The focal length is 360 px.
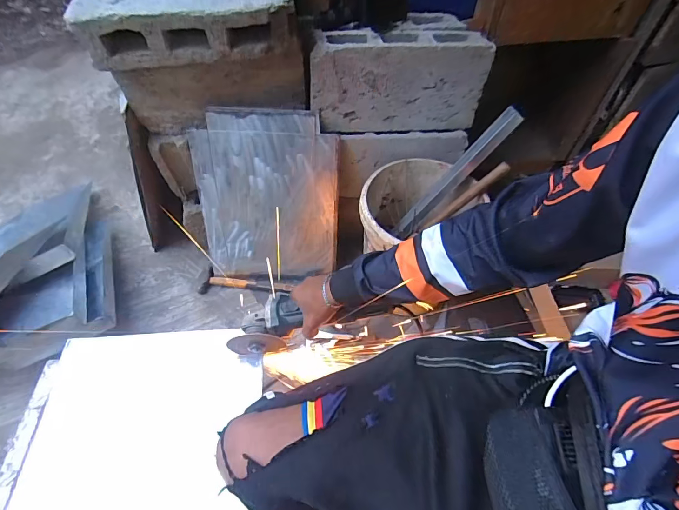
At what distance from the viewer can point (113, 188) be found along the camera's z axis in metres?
1.331

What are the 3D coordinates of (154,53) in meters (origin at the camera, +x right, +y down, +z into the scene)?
(-0.348, -0.378, 0.673)

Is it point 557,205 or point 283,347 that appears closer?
point 557,205

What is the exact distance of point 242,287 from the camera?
3.465ft

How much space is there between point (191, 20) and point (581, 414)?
773mm

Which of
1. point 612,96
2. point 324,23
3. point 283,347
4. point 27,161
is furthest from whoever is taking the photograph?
point 27,161

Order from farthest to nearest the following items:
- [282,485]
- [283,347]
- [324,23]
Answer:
[324,23] > [283,347] > [282,485]

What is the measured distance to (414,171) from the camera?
927mm

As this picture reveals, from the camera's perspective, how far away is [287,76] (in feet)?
2.698

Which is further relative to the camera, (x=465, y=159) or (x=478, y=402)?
(x=465, y=159)

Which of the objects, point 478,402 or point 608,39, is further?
point 608,39

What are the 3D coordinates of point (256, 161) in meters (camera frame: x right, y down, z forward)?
(-0.203, -0.230, 0.883)

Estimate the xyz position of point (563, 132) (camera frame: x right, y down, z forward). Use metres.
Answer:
(0.771, -0.422, 1.233)

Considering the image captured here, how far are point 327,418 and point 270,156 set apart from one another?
0.661 meters

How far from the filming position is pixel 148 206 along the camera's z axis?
102.7 centimetres

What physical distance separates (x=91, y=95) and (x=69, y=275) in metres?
1.142

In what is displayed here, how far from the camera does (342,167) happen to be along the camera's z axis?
0.940 m

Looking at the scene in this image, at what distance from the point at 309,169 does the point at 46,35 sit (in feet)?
6.327

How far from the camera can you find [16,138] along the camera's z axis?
1.493 meters

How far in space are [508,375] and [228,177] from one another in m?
0.773

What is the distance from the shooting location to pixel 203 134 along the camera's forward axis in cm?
86.2

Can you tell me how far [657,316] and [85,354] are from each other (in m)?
0.768

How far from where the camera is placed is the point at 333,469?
378 millimetres
